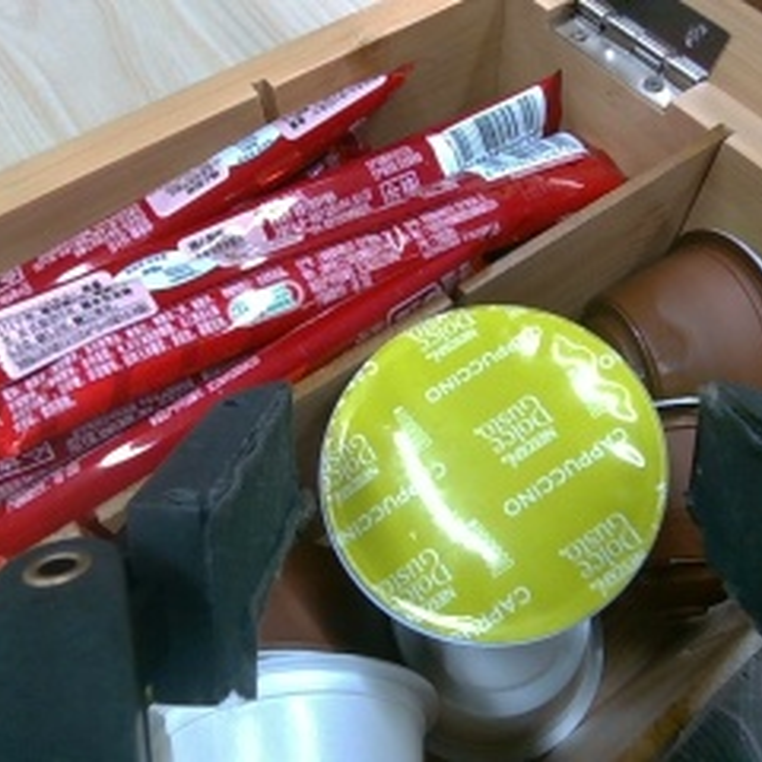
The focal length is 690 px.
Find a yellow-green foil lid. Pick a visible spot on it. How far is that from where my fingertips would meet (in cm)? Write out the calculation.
Where the fingertips would meet: at (488, 420), depth: about 11.2 cm
Yellow-green foil lid: at (493, 484), depth: about 10.3 cm
Forward = object depth - fingertip depth = 10.3 - 11.2 = -0.9 cm
Right of the fingertips: about 0.0 cm
Down from the fingertips: about 0.9 cm
Distance = sqrt(forward^2 + right^2 + down^2) = sqrt((-0.9)^2 + 0.0^2 + 0.9^2) = 1.3 cm
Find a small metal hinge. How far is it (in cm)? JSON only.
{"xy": [646, 39], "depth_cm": 15.7}
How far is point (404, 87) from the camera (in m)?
0.171
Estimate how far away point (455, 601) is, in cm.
9.9
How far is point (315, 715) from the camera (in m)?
0.103
